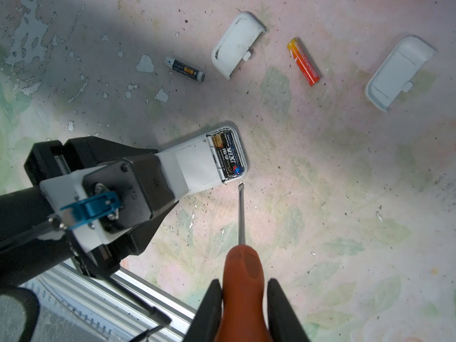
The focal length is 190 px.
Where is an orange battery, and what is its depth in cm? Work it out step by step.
Position in the image: (304, 62)
Edges: (290, 41), (316, 82)
Size in pixels = √((316 − 290)² + (82 − 41)²) = 49 px
Physical size ≈ 4.3 cm
Depth = focal length × physical size / size in pixels = 190 × 4.3 / 49 = 16.7 cm
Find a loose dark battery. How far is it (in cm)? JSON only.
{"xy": [185, 69], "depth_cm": 19.9}
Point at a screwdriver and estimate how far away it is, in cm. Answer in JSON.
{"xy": [243, 275], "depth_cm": 8.6}
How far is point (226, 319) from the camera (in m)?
0.07
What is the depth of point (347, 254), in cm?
21.9
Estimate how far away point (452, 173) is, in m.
0.19
